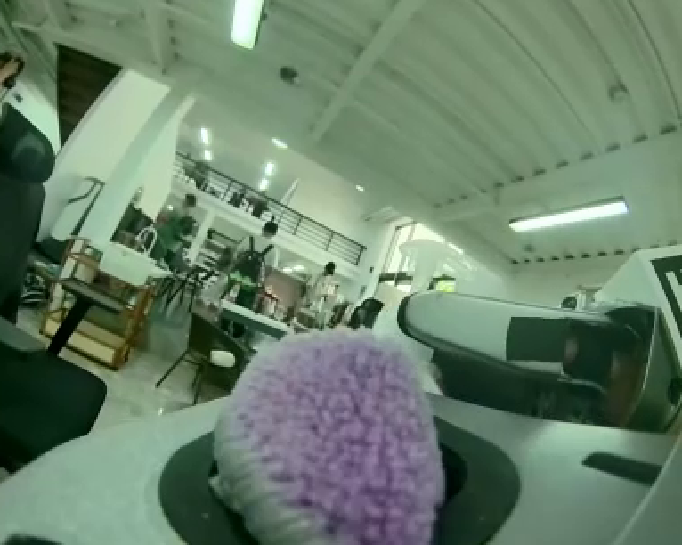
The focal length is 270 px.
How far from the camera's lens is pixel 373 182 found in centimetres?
331.9

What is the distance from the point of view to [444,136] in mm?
2354

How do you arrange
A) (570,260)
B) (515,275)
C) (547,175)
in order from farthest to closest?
(515,275) → (570,260) → (547,175)

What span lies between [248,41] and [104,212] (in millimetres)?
2007

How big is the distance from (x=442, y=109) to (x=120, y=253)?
2.85m

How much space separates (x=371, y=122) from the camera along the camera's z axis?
8.248ft

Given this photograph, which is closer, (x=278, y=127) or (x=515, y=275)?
(x=278, y=127)

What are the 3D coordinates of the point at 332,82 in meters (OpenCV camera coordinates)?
(-0.065, -1.756, 2.156)

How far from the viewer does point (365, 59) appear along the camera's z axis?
5.428 ft

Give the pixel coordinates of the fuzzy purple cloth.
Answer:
(333,462)

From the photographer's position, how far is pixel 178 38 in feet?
6.32

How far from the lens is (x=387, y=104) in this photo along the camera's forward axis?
221.2 cm

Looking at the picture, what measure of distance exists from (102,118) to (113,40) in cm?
98.1

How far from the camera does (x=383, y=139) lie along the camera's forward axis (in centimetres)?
271.5

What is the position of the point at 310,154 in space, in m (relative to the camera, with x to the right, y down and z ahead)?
(-0.347, -1.391, 2.968)

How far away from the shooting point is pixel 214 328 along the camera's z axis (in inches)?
69.02

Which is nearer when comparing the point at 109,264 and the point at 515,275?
the point at 109,264

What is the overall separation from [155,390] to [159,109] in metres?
2.70
